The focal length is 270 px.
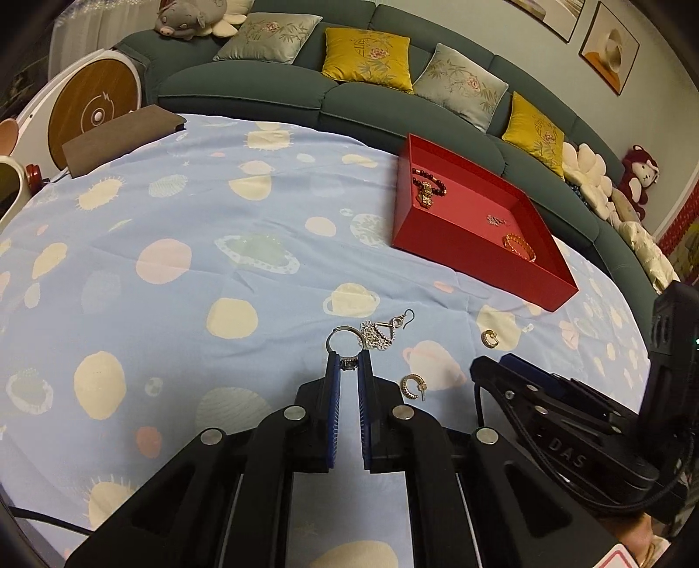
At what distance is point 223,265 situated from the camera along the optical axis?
0.188m

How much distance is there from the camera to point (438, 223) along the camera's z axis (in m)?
0.225

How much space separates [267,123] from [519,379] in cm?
45.2

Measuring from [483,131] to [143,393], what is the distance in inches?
57.01

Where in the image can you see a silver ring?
[345,345]

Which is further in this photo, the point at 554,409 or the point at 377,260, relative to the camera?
the point at 377,260

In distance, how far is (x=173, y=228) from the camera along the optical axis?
19.4cm

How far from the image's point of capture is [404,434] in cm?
7.0

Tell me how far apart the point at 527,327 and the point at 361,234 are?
19.9cm

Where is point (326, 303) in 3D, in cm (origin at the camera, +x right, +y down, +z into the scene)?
(-1.8, 0.7, 19.6)

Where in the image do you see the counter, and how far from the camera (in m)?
(175, 280), 0.168 m

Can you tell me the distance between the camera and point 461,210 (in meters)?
0.356

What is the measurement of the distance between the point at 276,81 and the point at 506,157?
3.026 feet

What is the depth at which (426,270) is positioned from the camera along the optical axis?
25.0cm

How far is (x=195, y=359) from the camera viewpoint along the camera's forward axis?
141 millimetres

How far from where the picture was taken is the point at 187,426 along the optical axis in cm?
11.7

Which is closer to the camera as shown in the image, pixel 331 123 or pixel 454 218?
pixel 454 218

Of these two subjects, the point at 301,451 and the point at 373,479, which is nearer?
the point at 301,451

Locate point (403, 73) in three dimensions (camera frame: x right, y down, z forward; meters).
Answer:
(0.240, -1.010, 0.920)
